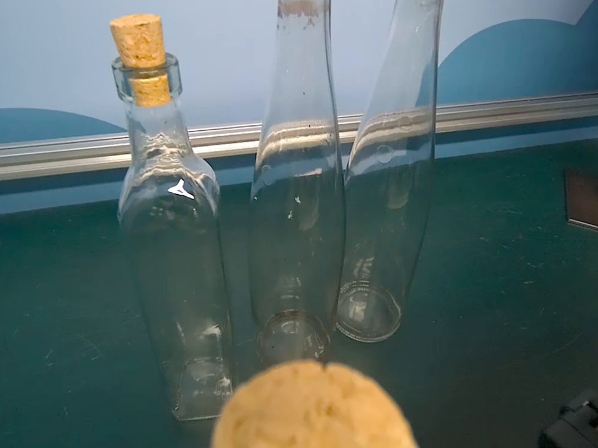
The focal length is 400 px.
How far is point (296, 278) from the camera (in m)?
0.284
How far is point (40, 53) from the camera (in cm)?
44.4
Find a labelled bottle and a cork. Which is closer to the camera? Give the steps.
Labelled bottle: at (169, 198), depth: about 20.7 cm
Cork: at (137, 30), depth: about 17.6 cm
Comparison: 17.6 < 20.7
Closer: cork
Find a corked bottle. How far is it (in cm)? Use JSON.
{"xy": [298, 181], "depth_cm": 24.7}
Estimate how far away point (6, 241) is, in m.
0.459
